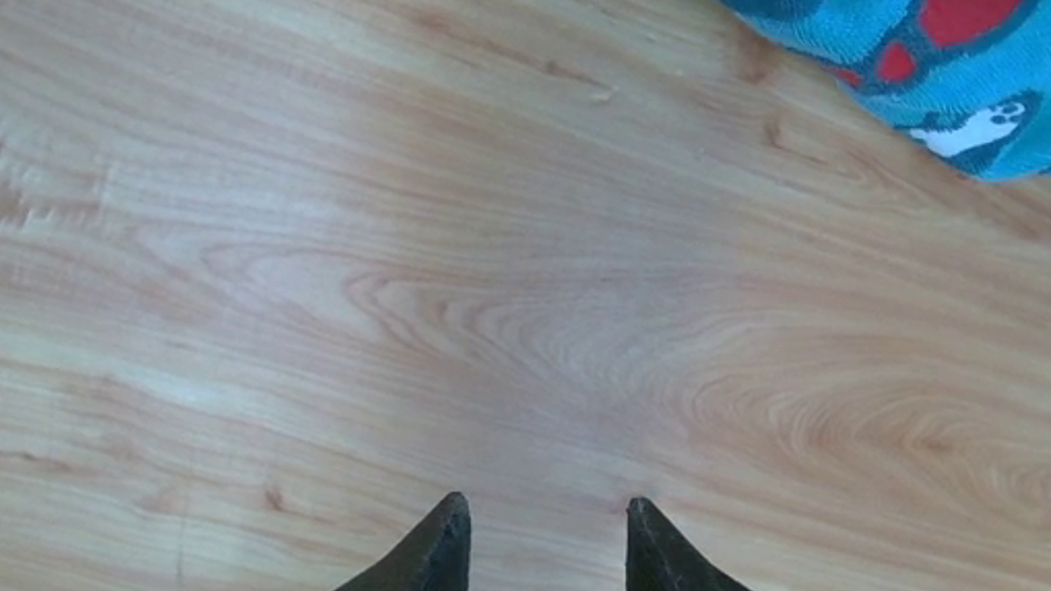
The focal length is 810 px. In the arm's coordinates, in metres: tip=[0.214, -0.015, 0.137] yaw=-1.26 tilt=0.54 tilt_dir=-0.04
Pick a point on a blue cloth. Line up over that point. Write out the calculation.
Blue cloth: pixel (1023, 38)
Spot straight below the gripper: (471, 331)
Offset right in the image ≈ 0.144 m
Offset up in the image ≈ 0.089 m
Image right, in the arm's axes = (cos(yaw), sin(yaw)) = (cos(-1.26), sin(-1.26)) = (0.306, -0.952)
Image up, in the arm's axes = (-sin(yaw), cos(yaw)) = (0.952, 0.306)
Move = offset right · image right + offset up · image up = 0.144 · (0.306, -0.952) + 0.089 · (0.952, 0.306) = (0.129, -0.110) m
Target = tip + move = (0.214, -0.015) + (0.129, -0.110) = (0.343, -0.125) m
Length of the move = √(0.129² + (-0.110)²) = 0.170 m
Lined up to begin with (within 0.02 m)? 0.170 ≥ 0.02, so no
